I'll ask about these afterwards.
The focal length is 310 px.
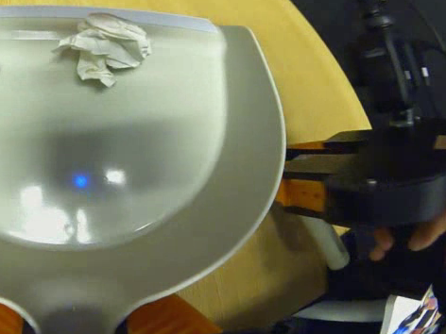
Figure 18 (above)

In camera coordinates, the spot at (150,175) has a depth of 16 cm.
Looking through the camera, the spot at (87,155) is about 14 cm away.
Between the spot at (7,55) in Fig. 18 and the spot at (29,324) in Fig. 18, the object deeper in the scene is the spot at (7,55) in Fig. 18.
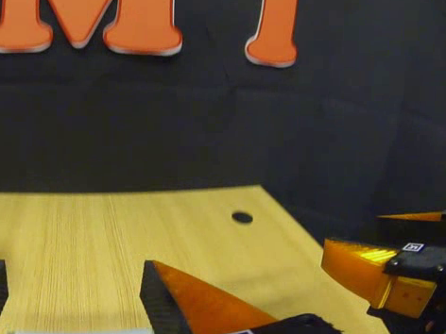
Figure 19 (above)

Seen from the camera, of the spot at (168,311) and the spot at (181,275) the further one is the spot at (181,275).
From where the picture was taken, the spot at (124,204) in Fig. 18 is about 14 cm away.
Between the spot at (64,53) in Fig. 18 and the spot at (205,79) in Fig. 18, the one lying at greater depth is the spot at (205,79) in Fig. 18.
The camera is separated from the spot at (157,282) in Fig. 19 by 12 cm.
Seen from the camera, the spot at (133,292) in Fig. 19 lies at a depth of 35 cm.
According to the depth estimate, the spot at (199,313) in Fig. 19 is 9 cm from the camera.
